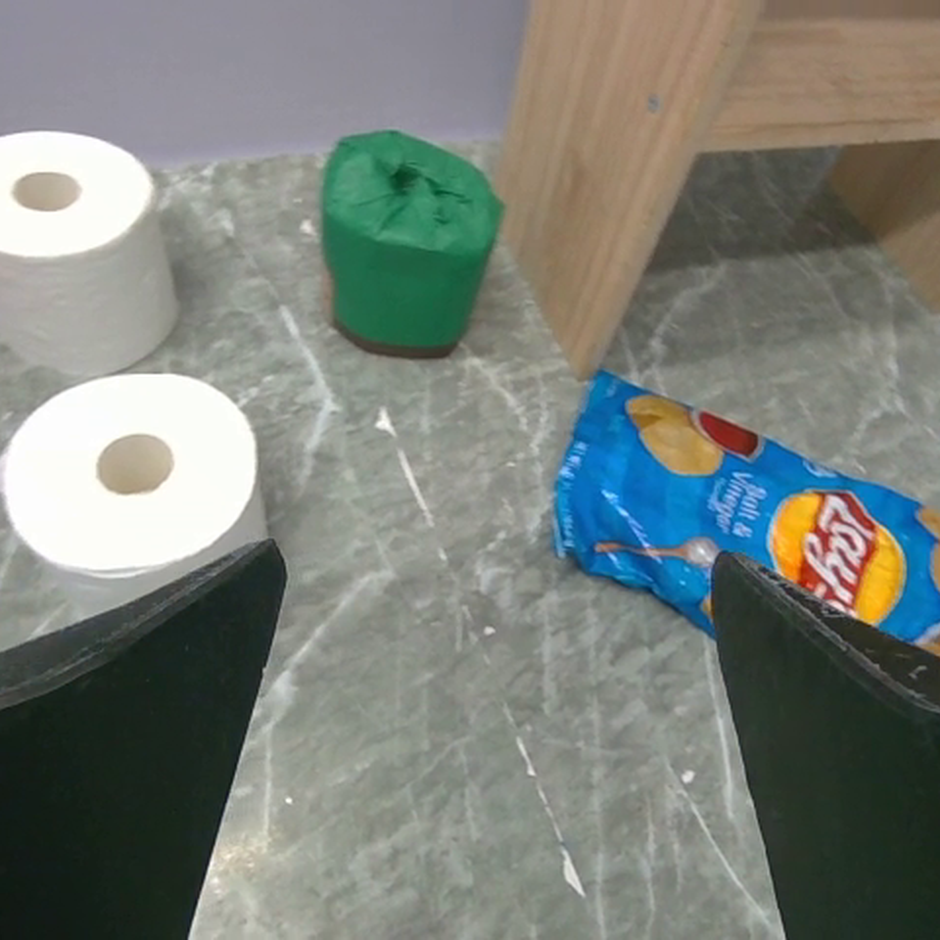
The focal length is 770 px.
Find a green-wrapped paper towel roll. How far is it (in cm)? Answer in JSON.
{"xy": [412, 214], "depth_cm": 46.9}
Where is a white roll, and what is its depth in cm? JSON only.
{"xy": [46, 214], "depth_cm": 42.9}
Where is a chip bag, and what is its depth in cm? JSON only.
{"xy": [668, 484], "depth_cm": 49.6}
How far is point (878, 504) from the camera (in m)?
0.533
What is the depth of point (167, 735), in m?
0.103
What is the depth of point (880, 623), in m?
0.491
